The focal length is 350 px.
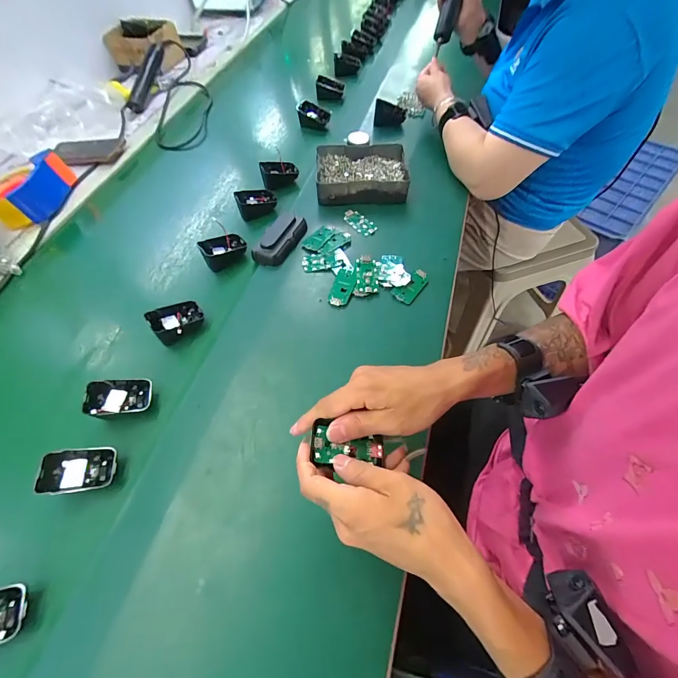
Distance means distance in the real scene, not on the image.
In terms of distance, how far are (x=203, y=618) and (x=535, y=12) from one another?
3.172ft

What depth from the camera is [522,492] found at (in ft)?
1.48

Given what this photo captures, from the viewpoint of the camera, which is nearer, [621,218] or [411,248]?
[411,248]

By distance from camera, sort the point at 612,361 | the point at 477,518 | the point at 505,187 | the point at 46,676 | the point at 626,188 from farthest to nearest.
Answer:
the point at 626,188 → the point at 505,187 → the point at 477,518 → the point at 46,676 → the point at 612,361

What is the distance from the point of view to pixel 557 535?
32.7 cm

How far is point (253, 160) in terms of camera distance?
1.06m

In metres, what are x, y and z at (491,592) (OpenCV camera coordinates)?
(0.102, 0.170, 0.234)

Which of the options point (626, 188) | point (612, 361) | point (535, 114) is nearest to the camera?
point (612, 361)

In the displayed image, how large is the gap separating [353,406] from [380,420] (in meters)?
0.03

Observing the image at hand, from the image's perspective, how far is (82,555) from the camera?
360 millimetres

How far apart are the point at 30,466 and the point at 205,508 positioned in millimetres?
268

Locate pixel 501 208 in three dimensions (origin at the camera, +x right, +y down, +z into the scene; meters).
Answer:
(0.344, -0.276, 0.742)

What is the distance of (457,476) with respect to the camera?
0.57m

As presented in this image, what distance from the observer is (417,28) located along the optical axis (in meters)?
1.17

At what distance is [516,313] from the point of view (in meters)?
1.28

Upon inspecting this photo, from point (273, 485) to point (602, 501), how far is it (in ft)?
0.99

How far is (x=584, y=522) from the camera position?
28.6 cm

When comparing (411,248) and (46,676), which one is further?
(411,248)

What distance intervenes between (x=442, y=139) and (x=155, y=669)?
834mm

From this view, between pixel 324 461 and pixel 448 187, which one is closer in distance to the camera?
pixel 324 461

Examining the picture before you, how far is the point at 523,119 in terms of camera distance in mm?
547

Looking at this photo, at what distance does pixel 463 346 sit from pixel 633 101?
58.4 centimetres

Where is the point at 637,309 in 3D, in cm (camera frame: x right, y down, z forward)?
(27.0, -2.7, 31.7)
